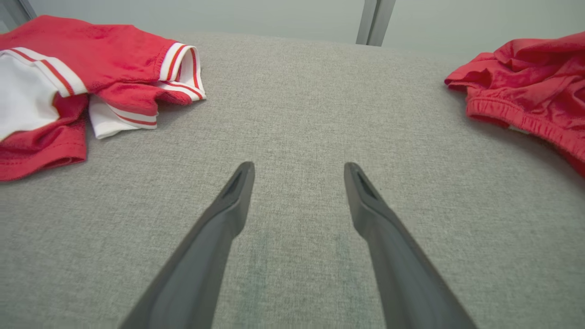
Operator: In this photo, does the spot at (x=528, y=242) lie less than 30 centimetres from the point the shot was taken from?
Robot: Yes.
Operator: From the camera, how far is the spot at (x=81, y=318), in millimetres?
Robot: 110 millimetres.
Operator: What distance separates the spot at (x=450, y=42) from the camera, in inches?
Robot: 24.6 inches.
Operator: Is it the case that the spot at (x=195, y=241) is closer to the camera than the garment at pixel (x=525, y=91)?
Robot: Yes.
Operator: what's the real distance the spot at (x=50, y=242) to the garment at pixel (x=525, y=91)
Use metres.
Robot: 0.371 metres.
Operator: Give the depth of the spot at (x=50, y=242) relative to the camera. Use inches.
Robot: 5.1 inches.
